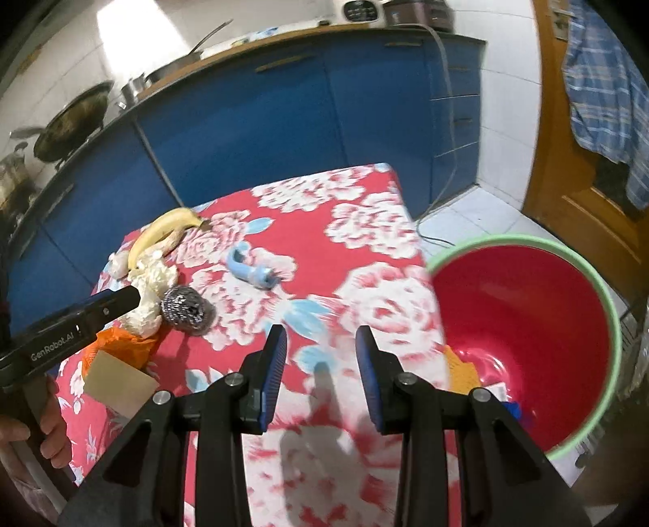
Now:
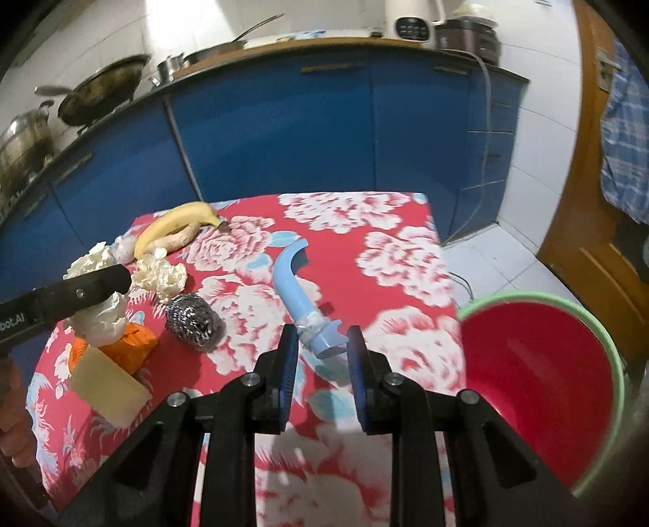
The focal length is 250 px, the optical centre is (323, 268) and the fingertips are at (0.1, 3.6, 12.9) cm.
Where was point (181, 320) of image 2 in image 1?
[174, 308]
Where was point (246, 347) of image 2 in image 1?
[235, 322]
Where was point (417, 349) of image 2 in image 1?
[388, 298]
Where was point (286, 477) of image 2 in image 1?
[283, 434]
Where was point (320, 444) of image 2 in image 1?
[309, 397]
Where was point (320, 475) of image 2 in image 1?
[313, 426]
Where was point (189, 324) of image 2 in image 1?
[182, 310]
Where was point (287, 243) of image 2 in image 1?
[263, 228]
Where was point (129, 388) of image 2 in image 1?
[137, 382]
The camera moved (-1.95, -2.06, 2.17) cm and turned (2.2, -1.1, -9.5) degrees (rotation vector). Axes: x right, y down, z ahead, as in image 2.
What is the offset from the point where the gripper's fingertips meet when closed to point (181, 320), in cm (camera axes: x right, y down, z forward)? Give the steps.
Same point in image 1: (174, 308)
Lens distortion: too large to triangulate
Depth ~ 17.0 cm
Right of the camera ~ -11.1 cm
Down from the camera ~ 4.1 cm
Offset = (right, down, depth) - fingertips = (-11.1, 4.1, 17.0) - (0.1, 3.6, 12.9) = (-11.2, 0.5, 4.1) cm
Is that point where the fingertips would close? no
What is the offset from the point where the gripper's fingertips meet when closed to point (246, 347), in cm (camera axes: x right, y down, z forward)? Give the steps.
Same point in image 1: (235, 322)
Lens distortion: too large to triangulate
Depth ~ 19.0 cm
Right of the camera ~ -6.3 cm
Down from the camera ~ 6.4 cm
Offset = (right, down, depth) - fingertips = (-6.3, 6.4, 19.0) - (0.1, 3.6, 12.9) = (-6.4, 2.8, 6.1) cm
Is that point where the fingertips would close? no
